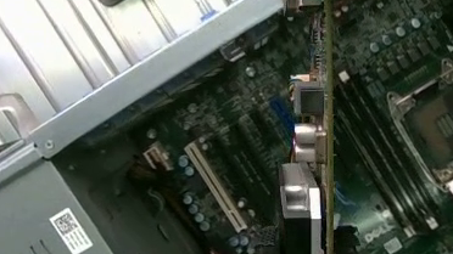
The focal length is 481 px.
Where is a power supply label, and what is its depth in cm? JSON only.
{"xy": [71, 230], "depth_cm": 27.0}
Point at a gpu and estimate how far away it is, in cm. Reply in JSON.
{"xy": [302, 209], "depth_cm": 13.4}
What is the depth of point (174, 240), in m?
0.374
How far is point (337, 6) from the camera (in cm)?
40.1
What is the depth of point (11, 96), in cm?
29.4
